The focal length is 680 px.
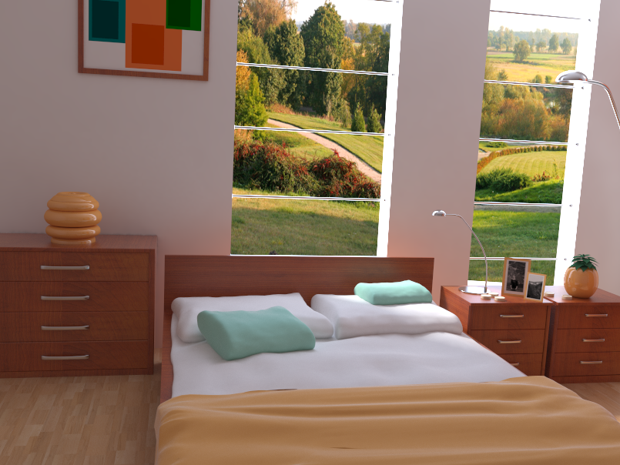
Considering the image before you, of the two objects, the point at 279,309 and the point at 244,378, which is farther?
the point at 279,309

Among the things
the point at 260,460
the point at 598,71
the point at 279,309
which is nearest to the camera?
the point at 260,460

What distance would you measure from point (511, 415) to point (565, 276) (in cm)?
155

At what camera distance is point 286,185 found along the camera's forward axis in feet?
19.2

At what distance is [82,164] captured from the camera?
11.5 ft

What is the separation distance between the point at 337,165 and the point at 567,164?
2158 mm

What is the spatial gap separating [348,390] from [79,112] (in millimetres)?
2081

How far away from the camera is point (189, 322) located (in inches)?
114

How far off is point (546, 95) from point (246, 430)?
15.5 feet

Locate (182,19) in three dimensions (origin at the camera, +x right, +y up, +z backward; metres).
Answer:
(-0.65, 1.09, -3.49)

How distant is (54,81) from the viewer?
3.42m

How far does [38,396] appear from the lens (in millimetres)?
3000

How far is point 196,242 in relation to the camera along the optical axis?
3.68 m

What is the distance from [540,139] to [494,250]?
1.03m

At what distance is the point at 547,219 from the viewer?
5930 millimetres

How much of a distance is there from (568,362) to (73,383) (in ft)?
7.93

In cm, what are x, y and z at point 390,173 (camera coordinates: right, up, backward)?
(46, 33, -387)

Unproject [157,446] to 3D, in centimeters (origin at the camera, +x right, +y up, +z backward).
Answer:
(-45, -63, -200)

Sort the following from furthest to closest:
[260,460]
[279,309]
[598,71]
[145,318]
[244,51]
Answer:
1. [244,51]
2. [598,71]
3. [145,318]
4. [279,309]
5. [260,460]

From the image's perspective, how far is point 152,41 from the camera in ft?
11.4

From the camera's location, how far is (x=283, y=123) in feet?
18.9

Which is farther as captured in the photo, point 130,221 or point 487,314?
point 130,221

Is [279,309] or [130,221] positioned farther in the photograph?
[130,221]
